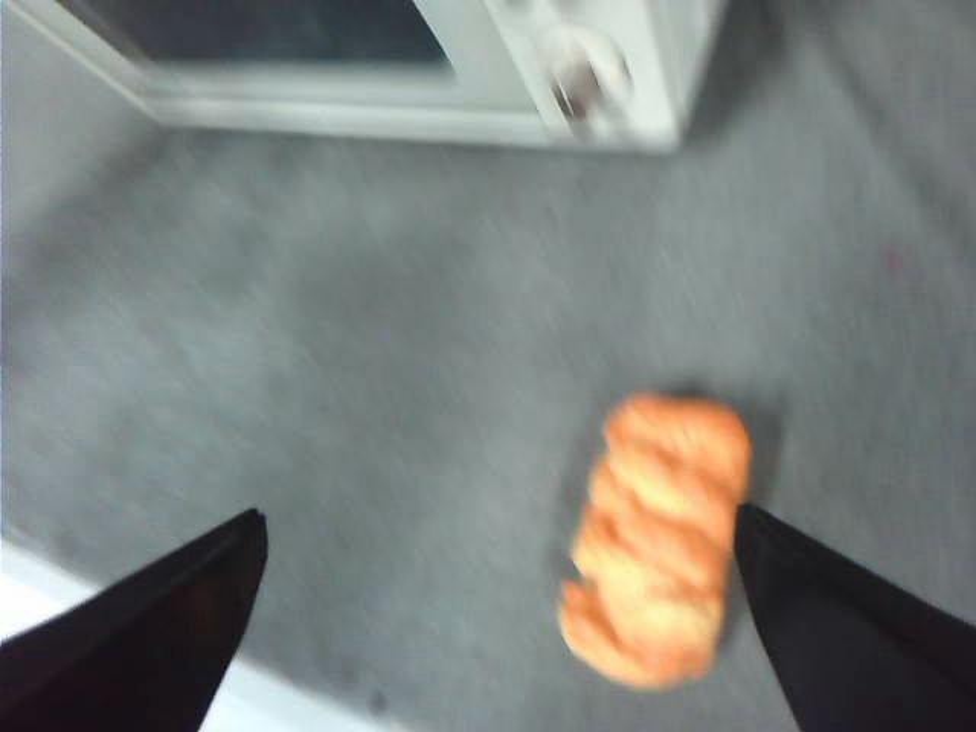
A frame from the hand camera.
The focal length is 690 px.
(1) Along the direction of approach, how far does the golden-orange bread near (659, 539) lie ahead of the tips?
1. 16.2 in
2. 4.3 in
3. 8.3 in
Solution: 2
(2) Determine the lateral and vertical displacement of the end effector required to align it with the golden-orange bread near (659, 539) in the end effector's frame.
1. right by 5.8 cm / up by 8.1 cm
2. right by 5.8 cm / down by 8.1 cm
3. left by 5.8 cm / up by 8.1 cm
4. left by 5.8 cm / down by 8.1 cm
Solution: 2
